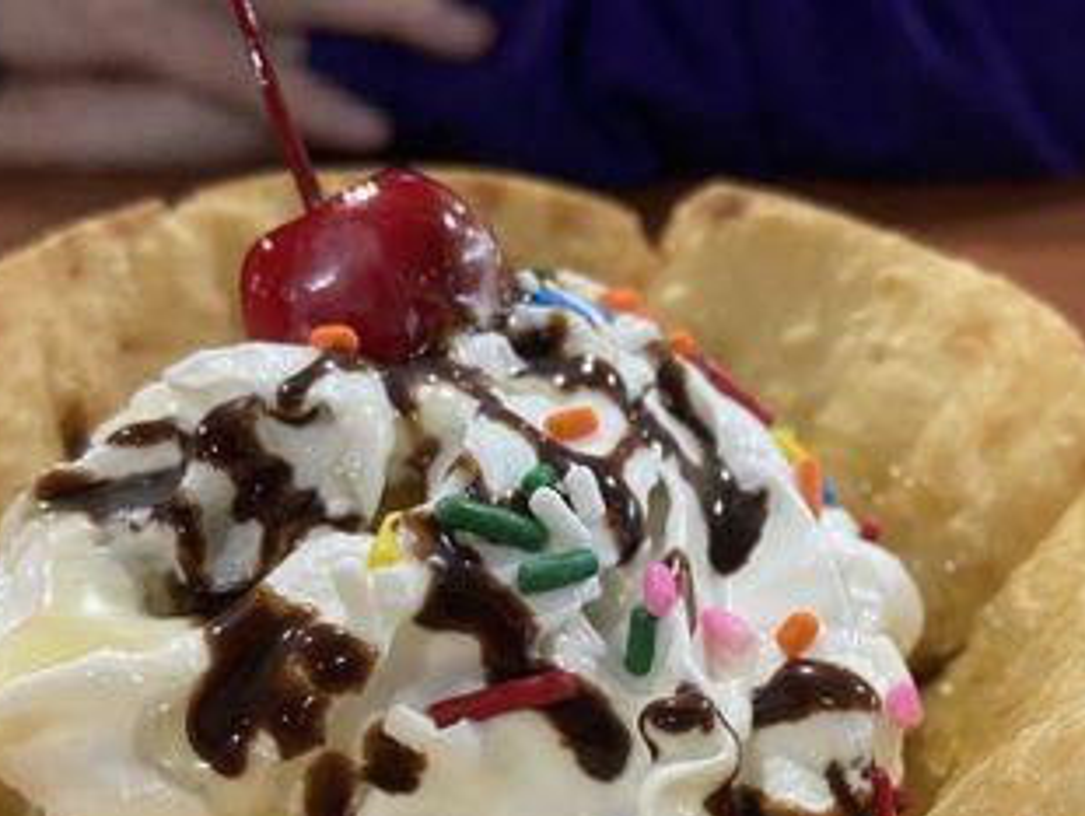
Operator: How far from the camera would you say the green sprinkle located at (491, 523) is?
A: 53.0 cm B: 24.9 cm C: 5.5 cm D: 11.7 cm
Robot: B: 24.9 cm
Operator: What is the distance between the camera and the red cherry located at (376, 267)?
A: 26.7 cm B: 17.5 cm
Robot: A: 26.7 cm
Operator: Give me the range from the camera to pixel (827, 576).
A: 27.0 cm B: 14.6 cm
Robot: A: 27.0 cm
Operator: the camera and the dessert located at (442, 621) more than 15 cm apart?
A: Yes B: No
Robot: A: Yes
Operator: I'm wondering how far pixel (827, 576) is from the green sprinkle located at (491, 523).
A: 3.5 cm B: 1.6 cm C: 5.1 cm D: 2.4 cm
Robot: A: 3.5 cm
